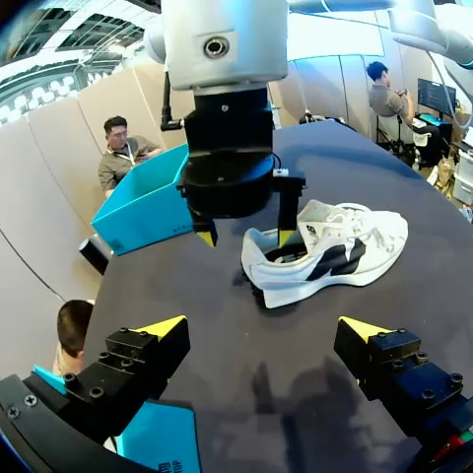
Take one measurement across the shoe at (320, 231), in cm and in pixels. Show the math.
Actual size ≈ 12.8 cm
Edge pixels: (313, 200), (334, 284)
Size in the image = √((334 − 313)² + (284 − 200)²) = 87 px
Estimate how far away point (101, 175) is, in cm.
129.5
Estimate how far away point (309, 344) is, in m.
0.262
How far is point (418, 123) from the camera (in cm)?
144.0
